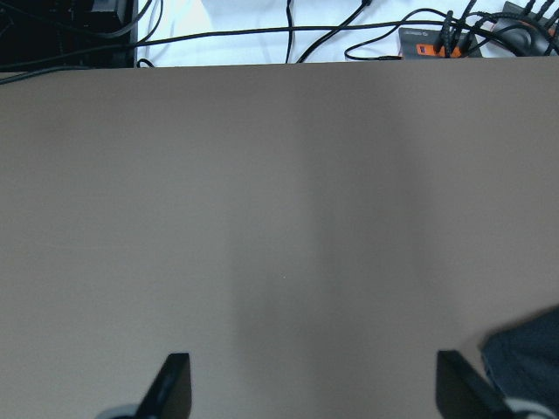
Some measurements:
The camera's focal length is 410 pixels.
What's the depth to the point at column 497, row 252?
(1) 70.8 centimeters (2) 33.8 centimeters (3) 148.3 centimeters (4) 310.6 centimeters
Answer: 2
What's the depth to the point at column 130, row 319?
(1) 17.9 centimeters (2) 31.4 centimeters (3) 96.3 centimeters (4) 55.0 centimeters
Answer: 2
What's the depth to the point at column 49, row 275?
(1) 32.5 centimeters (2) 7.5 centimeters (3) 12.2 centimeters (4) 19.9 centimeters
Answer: 1
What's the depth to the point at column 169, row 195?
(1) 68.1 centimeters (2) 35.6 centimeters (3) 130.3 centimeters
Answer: 2
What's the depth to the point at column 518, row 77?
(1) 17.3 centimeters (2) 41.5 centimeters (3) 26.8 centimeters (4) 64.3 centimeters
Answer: 2
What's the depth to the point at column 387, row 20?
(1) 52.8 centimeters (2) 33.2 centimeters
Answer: 1
